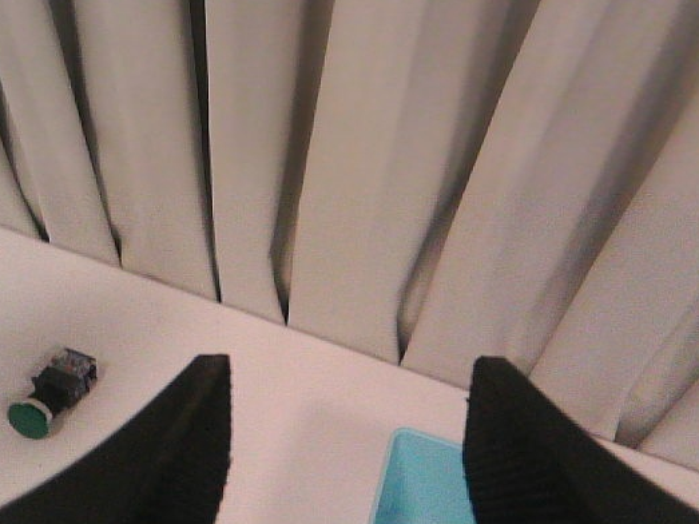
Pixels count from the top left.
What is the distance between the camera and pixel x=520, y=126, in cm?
43.7 centimetres
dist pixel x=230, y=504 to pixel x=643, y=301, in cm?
36.8 centimetres
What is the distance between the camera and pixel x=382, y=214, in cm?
53.1 centimetres
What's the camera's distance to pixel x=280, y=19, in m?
0.458 metres
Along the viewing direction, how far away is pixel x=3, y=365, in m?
0.612 metres
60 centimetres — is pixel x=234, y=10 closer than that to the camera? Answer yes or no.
yes
